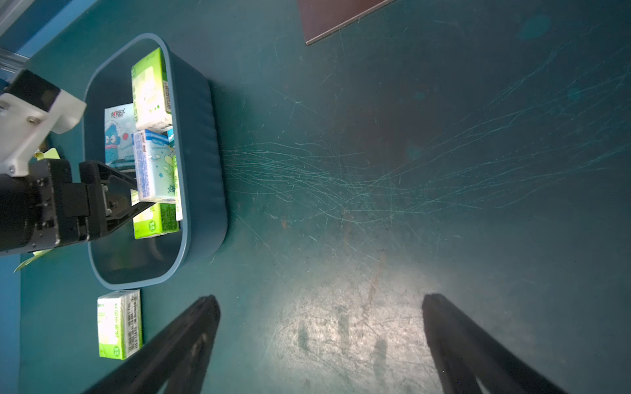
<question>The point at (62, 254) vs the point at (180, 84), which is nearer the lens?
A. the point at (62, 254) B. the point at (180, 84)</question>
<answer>B. the point at (180, 84)</answer>
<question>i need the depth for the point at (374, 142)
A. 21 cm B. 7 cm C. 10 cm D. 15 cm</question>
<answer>A. 21 cm</answer>
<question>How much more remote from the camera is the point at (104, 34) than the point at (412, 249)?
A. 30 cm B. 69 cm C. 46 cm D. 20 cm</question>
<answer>D. 20 cm</answer>
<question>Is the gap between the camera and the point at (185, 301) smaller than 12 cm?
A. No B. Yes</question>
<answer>A. No</answer>
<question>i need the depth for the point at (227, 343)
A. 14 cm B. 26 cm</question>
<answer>B. 26 cm</answer>
